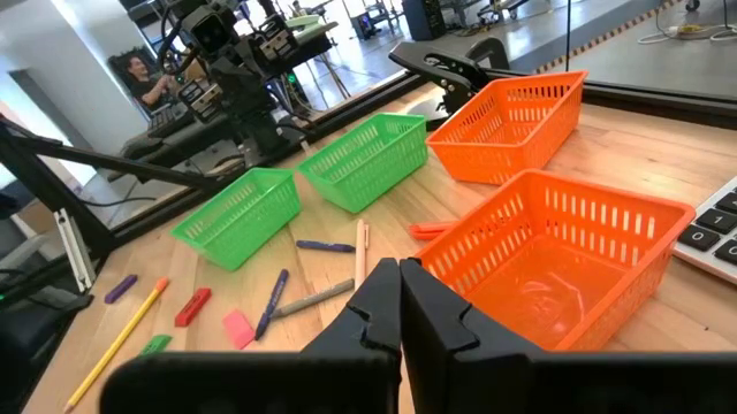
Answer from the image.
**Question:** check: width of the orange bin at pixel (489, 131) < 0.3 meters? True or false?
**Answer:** true

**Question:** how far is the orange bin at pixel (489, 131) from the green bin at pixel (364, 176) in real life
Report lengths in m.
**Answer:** Looks like 0.169 meters.

